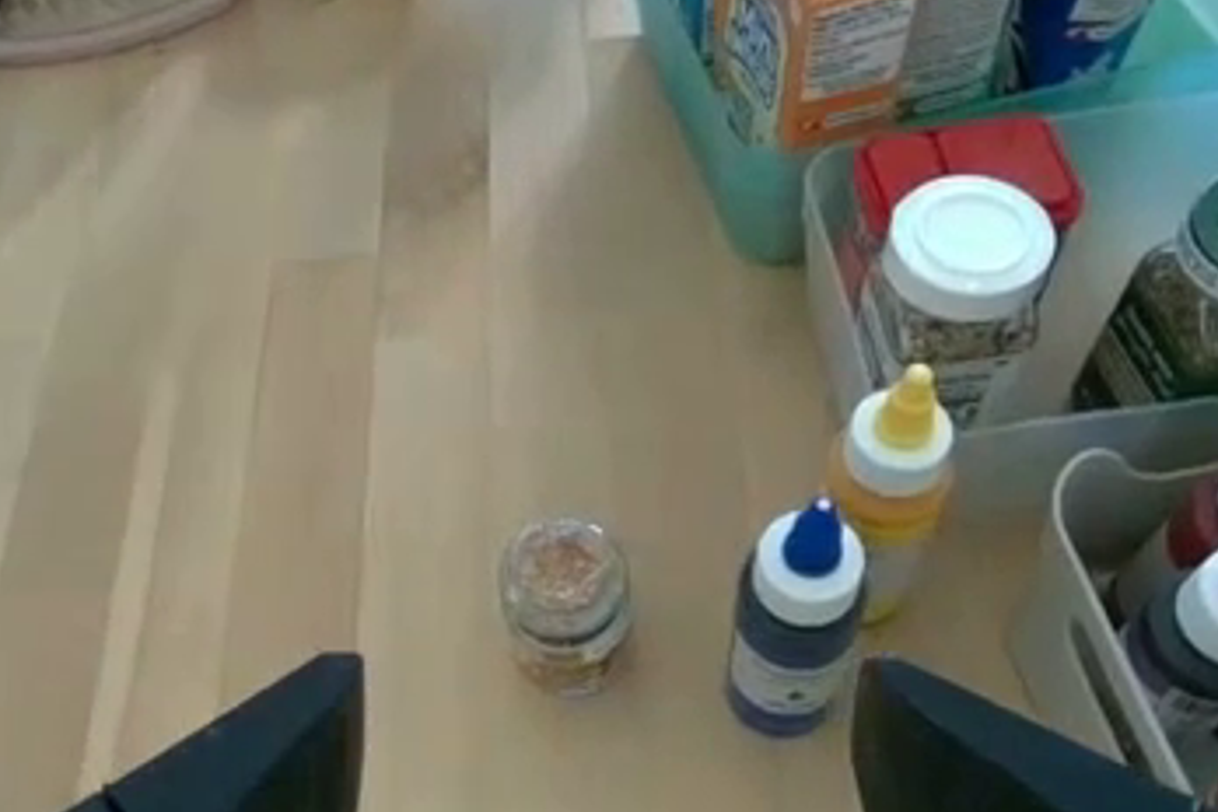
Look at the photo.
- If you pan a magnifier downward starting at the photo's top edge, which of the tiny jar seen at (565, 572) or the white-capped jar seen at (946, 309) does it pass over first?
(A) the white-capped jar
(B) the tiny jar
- (A) the white-capped jar
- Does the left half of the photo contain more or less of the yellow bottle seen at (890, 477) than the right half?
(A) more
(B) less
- (B) less
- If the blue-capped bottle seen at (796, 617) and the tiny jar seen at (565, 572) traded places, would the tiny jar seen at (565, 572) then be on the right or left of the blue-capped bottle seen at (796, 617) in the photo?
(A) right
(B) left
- (A) right
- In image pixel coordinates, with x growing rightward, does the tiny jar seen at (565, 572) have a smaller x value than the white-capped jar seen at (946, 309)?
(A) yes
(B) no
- (A) yes
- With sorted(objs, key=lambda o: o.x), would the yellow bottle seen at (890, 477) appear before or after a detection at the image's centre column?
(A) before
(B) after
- (B) after
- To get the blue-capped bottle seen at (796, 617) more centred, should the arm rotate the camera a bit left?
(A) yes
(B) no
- (B) no
